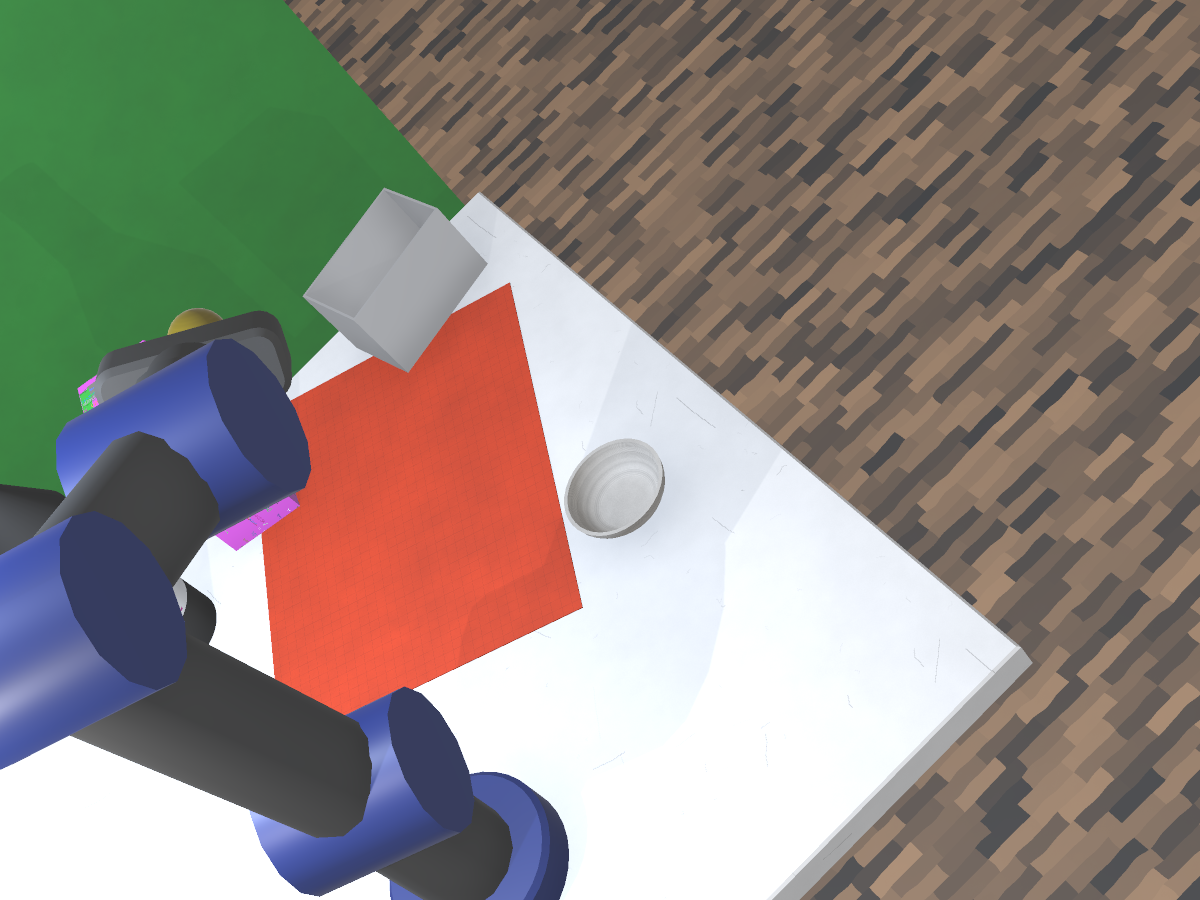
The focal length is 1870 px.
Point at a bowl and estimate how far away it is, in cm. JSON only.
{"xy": [615, 489], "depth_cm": 144.7}
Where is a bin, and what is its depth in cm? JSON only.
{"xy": [405, 288], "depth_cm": 160.1}
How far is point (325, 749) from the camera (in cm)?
111.3
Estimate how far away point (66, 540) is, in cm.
92.9
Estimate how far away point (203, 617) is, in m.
1.579
